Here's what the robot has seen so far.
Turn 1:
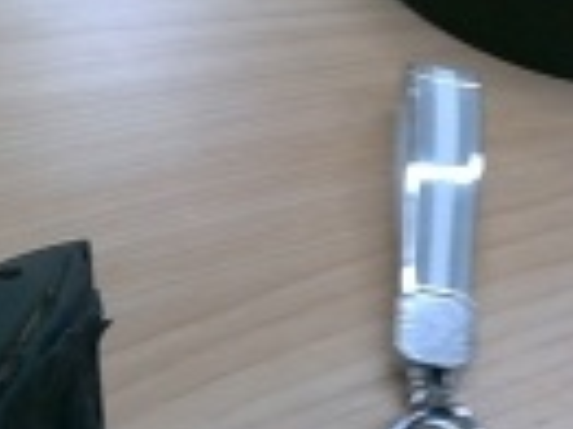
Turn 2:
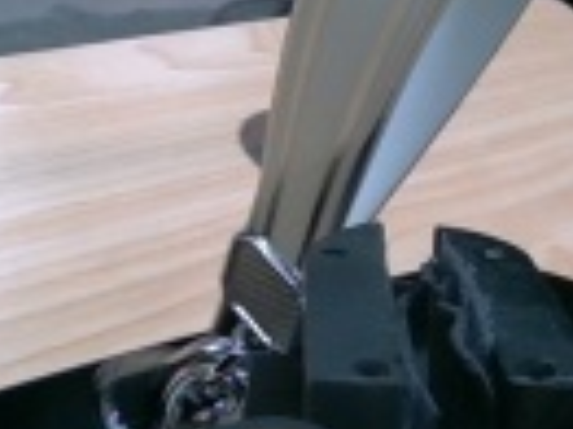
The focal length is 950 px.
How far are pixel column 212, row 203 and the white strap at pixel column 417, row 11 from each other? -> Best guess: 230 mm.
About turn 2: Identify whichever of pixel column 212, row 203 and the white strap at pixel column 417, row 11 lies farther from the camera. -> It's pixel column 212, row 203.
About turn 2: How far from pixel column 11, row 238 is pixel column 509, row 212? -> The distance is about 194 mm.
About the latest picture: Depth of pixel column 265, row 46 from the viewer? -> It's 426 mm away.
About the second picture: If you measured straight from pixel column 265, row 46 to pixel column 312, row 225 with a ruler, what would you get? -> Roughly 309 mm in a straight line.
